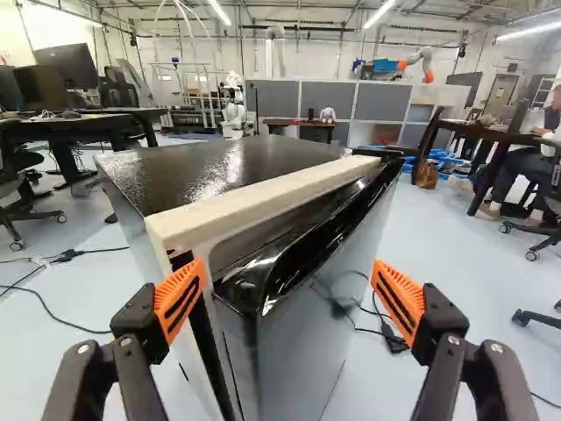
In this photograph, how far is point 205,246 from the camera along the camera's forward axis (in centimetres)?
20.1

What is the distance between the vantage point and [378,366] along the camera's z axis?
0.844 metres

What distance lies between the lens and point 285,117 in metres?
3.174

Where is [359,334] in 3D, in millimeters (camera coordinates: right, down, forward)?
(327, 528, 964)

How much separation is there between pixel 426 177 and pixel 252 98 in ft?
8.296

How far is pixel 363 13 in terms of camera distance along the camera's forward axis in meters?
5.660

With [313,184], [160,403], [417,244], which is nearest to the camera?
[160,403]

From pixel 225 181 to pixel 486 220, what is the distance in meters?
2.550

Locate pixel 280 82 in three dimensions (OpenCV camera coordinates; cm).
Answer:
(-11.2, -193.4, 290.8)

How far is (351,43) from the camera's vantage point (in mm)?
6120

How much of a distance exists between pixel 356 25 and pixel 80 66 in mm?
7059

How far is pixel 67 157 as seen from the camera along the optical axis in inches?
94.23

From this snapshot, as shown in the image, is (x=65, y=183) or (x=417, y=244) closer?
(x=417, y=244)

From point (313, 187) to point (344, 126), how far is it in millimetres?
3552

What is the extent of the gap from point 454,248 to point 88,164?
4.431m

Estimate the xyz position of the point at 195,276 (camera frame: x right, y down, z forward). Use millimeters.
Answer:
(-72, 44, 162)

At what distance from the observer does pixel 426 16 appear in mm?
5633

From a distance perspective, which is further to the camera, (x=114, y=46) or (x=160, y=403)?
(x=114, y=46)

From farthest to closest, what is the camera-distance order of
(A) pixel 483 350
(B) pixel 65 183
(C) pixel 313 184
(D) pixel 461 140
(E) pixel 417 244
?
(D) pixel 461 140 → (B) pixel 65 183 → (E) pixel 417 244 → (C) pixel 313 184 → (A) pixel 483 350

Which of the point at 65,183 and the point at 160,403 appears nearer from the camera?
the point at 160,403

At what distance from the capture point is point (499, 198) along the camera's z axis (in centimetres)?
189.2

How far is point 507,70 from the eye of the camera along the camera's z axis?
17.805 ft

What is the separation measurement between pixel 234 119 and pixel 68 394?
9.935 feet
